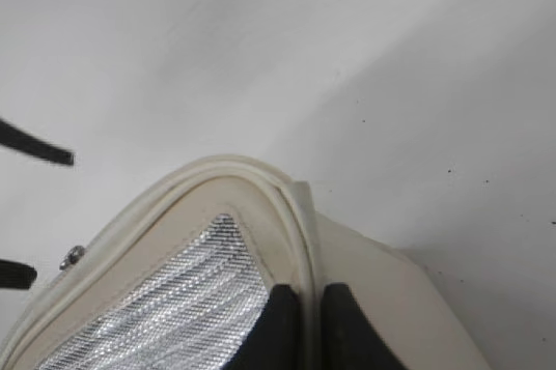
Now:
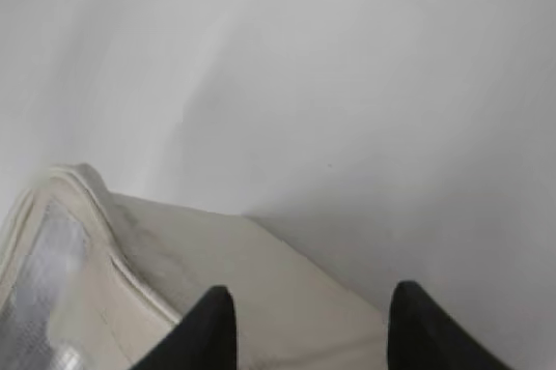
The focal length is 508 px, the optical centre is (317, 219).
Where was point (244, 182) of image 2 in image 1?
[430, 218]
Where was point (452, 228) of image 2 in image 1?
out of view
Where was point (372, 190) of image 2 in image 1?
out of view
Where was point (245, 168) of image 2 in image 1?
[439, 199]
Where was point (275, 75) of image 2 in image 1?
[537, 89]
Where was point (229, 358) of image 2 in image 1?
on the gripper
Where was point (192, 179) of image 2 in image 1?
[352, 178]
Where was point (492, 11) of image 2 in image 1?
out of view
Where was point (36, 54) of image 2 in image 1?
out of view
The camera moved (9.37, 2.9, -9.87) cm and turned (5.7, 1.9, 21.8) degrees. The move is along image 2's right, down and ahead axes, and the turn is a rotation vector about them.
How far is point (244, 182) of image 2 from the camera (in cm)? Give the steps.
In image 1: (430, 218)
Lens distortion: small
With the camera's turn undone = (430, 218) rotated by (-5.7, -1.9, -21.8) degrees = (414, 229)
Shift in x = 414 − 244 = 170 px
Pixels from centre = 414 − 317 = 97 px
Depth = (focal length × move right − pixels from centre × move ahead) ÷ shift = (508 × 9.37 − 97 × (-9.87)) ÷ 170 = (4759.96 − (-957.39)) ÷ 170 = 5717.35 ÷ 170 = 33.6 cm
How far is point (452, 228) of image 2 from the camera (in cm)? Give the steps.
In image 1: out of view, so can't triangulate
Depth by eye ≈ 25.8 cm
